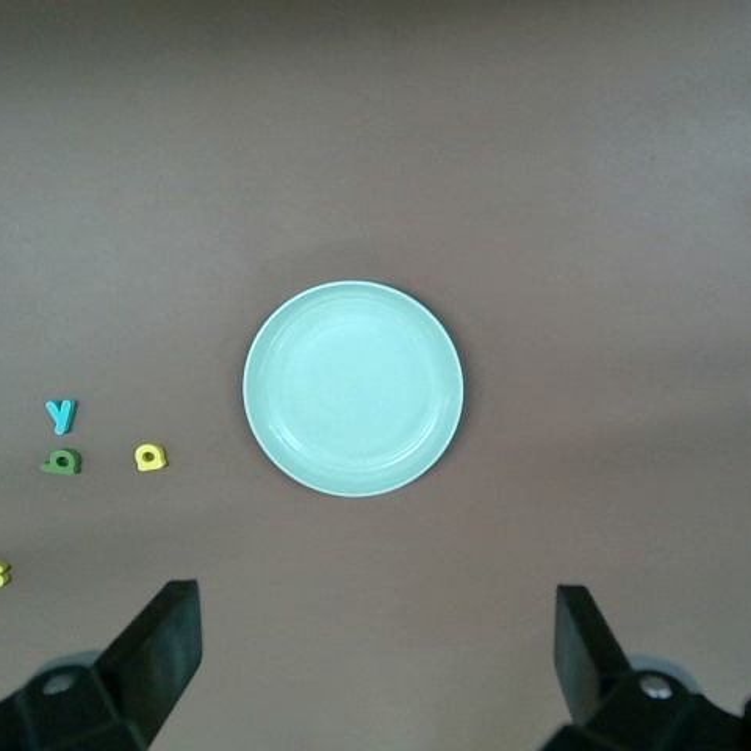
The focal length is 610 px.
**Question:** what is distance of the blue plate at (354, 384) to the camera
A: 34cm B: 57cm
**Answer:** B

**Question:** Is the blue plate at (354, 384) right of the gripper or left of it?
A: right B: left
**Answer:** B

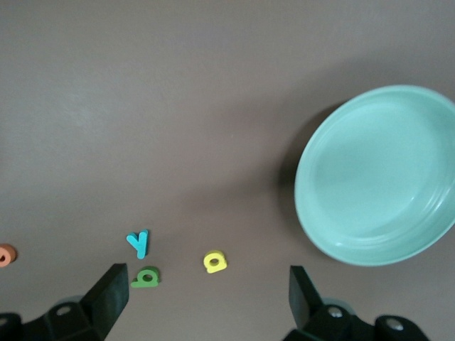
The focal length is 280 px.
**Question:** what is distance of the blue plate at (375, 179) to the camera
A: 18cm B: 31cm C: 11cm
**Answer:** B

**Question:** Is the blue plate at (375, 179) right of the gripper or left of it?
A: right B: left
**Answer:** A

